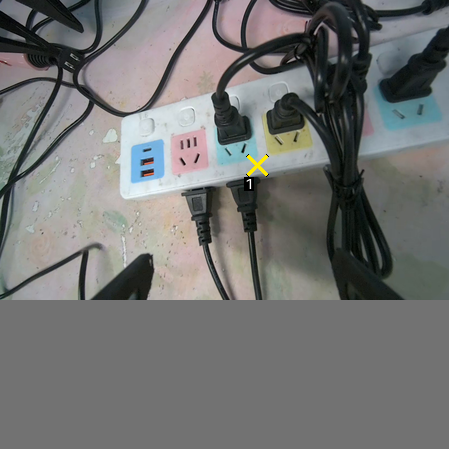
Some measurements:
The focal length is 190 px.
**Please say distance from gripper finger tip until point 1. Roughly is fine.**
69 mm

